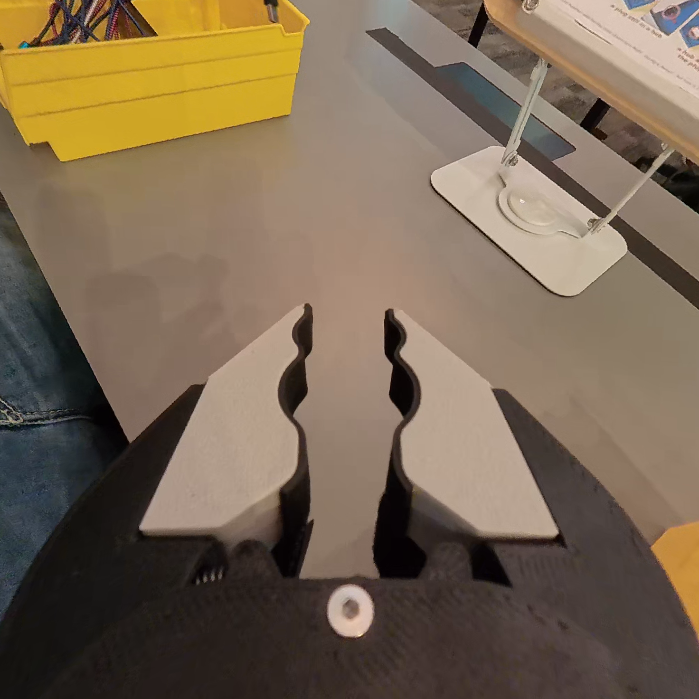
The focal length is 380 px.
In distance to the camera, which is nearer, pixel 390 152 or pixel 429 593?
pixel 429 593

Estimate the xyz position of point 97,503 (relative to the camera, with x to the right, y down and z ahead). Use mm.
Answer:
(-44, 27, 67)

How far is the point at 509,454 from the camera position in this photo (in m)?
0.08

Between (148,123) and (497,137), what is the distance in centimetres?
45.9

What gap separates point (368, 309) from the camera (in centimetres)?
36.1

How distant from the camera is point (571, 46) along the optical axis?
1.061ft

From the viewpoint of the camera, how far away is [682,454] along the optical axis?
1.131 feet

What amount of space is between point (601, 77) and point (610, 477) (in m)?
0.34

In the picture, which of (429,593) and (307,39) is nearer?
(429,593)

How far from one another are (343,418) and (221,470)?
0.23 metres

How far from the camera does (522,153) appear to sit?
547 millimetres

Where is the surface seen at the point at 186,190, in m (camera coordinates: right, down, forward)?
(-0.168, -0.163, 0.392)

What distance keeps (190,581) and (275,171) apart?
447mm

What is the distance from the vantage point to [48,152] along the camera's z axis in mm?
383

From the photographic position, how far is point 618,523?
65 millimetres

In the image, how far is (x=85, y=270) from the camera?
0.33 m

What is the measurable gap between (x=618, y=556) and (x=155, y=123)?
49.9 centimetres

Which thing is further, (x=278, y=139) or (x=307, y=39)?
(x=307, y=39)

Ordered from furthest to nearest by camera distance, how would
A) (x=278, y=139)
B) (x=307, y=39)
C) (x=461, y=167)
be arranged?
(x=307, y=39), (x=461, y=167), (x=278, y=139)

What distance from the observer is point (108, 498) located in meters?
0.07

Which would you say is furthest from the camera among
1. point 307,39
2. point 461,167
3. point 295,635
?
point 307,39

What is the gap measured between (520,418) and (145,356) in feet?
0.95

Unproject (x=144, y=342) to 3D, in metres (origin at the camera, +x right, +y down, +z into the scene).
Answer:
(-0.164, -0.006, 0.304)
